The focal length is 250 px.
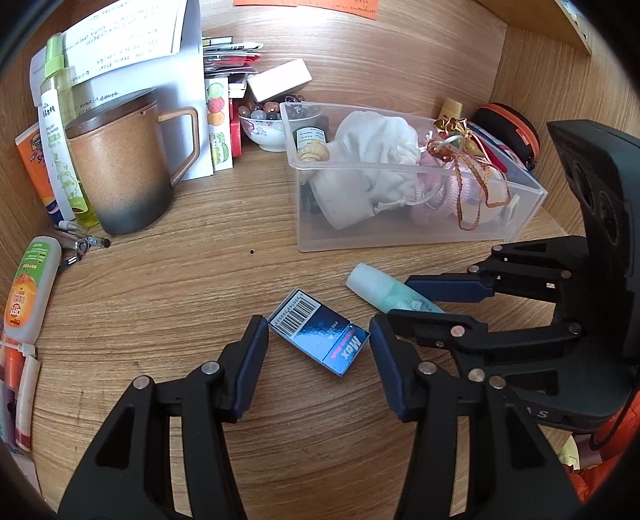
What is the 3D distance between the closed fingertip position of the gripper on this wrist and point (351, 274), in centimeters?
4.3

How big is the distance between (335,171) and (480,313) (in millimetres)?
149

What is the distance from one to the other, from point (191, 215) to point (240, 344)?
0.15 metres

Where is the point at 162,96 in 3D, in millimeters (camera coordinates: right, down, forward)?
(-149, -154, 159)

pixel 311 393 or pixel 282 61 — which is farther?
pixel 282 61

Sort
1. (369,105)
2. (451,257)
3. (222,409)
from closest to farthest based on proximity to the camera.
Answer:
(222,409), (451,257), (369,105)

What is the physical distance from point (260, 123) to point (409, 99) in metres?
0.29

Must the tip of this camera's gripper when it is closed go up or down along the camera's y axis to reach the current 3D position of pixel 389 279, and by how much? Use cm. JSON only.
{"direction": "up", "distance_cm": 2.2}

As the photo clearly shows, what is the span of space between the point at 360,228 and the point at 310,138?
106mm

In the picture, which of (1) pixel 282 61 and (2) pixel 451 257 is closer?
(2) pixel 451 257

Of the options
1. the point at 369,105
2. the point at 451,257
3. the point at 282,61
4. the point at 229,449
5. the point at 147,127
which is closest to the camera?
the point at 229,449

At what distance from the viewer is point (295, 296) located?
0.433ft

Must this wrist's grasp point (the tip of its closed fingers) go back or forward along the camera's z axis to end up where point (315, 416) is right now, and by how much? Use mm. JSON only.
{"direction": "back", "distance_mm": 23}

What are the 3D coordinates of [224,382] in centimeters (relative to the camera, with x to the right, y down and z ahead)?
(-3.3, 4.2, 7.3)

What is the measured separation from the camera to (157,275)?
6.02 inches

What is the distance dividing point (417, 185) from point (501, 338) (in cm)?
10.6

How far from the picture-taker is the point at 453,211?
0.17m

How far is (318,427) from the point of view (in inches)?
4.07

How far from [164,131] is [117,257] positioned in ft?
0.41

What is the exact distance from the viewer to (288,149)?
0.14m

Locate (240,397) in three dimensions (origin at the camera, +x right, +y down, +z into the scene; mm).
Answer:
(-26, 46, 69)

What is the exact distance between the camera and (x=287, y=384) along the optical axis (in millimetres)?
117

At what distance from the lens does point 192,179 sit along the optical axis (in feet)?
0.79

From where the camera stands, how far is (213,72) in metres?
0.17

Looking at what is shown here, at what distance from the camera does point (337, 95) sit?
1.073 feet

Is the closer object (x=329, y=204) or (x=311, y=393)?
(x=311, y=393)

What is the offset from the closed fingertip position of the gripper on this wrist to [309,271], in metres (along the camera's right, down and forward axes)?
(-0.007, -0.027, 0.041)
